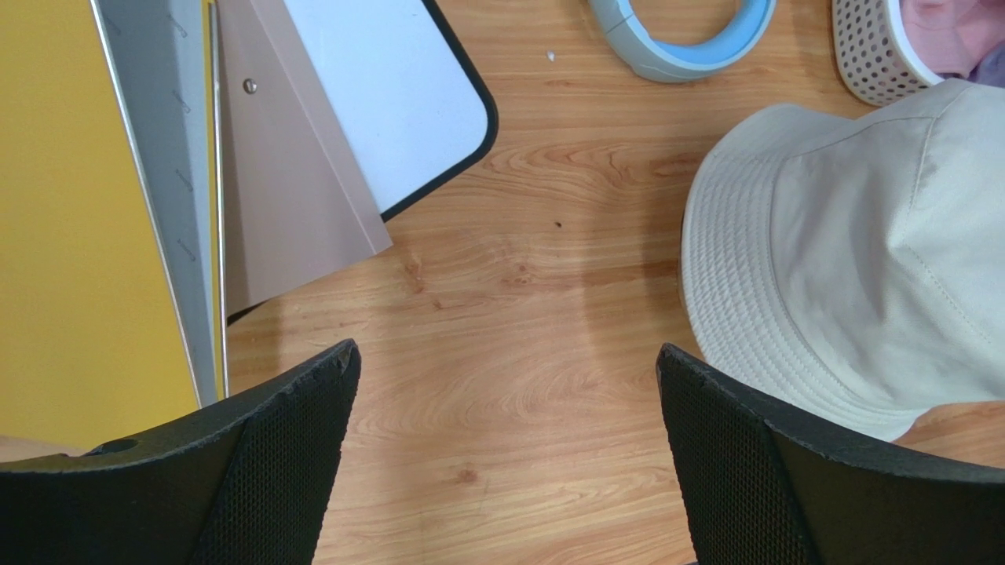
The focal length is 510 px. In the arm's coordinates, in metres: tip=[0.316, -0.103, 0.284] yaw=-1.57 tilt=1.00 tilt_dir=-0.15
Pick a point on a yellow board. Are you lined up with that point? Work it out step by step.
Yellow board: at (71, 212)
Spot straight below the gripper: (434, 347)
Offset right in the picture ≈ -0.187 m
Offset up in the picture ≈ 0.063 m
Picture right, in the arm's axes = (cos(yaw), sin(yaw)) = (cos(-1.57), sin(-1.57)) = (0.001, -1.000)
Picture up, in the arm's axes = (-sin(yaw), cos(yaw)) = (1.000, 0.001)
Move = offset right · picture right + offset up · picture up = -0.187 · (0.001, -1.000) + 0.063 · (1.000, 0.001) = (0.063, 0.187) m
Target = tip + move = (0.316, -0.103) + (0.063, 0.187) = (0.379, 0.084) m
Length of the move = √(0.063² + 0.187²) = 0.197 m
Lined up (within 0.02 m)? 0.197 ≥ 0.02, so no
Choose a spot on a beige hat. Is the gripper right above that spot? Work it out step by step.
Beige hat: at (861, 247)
Spot straight below the gripper: (434, 347)
Offset right in the picture ≈ 0.215 m
Offset up in the picture ≈ 0.056 m
Picture right, in the arm's axes = (cos(yaw), sin(yaw)) = (cos(-1.57), sin(-1.57)) = (0.001, -1.000)
Picture up, in the arm's axes = (-sin(yaw), cos(yaw)) = (1.000, 0.001)
Move = offset right · picture right + offset up · picture up = 0.215 · (0.001, -1.000) + 0.056 · (1.000, 0.001) = (0.056, -0.215) m
Target = tip + move = (0.316, -0.103) + (0.056, -0.215) = (0.372, -0.318) m
Length of the move = √(0.056² + (-0.215)²) = 0.222 m
Lined up (within 0.02 m)? 0.222 ≥ 0.02, so no
